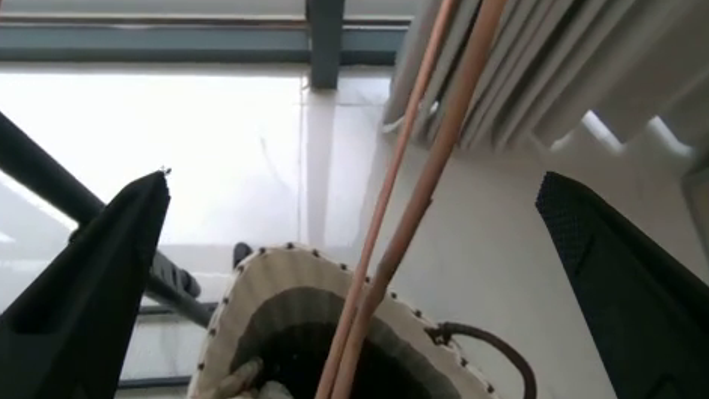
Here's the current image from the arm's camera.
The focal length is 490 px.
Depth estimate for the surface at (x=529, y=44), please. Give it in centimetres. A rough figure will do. 86 cm, roughly.
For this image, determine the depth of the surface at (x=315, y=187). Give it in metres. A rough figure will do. That's 1.08 m.
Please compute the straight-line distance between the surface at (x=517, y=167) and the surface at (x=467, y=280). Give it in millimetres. Somewhere around 292 mm.
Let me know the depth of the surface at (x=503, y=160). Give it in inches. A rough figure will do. It's roughly 45 in from the lens.
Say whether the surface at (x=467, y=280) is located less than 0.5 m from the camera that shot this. No
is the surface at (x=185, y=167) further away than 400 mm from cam Yes
